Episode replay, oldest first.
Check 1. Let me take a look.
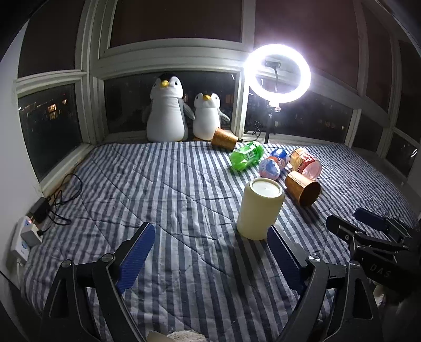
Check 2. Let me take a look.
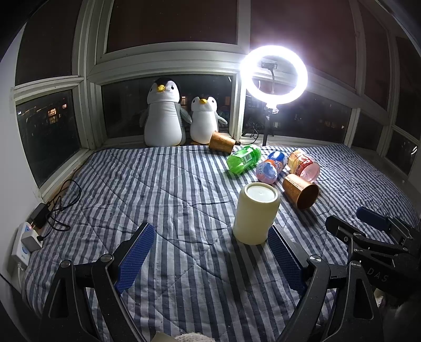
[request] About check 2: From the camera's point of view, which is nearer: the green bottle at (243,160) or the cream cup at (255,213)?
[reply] the cream cup
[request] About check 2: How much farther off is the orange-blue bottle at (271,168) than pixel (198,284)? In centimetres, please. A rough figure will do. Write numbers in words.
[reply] twenty-one centimetres
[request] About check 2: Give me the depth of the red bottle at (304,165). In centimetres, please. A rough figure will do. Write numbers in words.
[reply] forty-two centimetres
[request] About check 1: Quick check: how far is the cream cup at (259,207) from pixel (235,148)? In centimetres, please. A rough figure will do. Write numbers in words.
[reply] forty-one centimetres
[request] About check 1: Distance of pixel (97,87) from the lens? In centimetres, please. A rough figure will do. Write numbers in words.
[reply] fifty-four centimetres
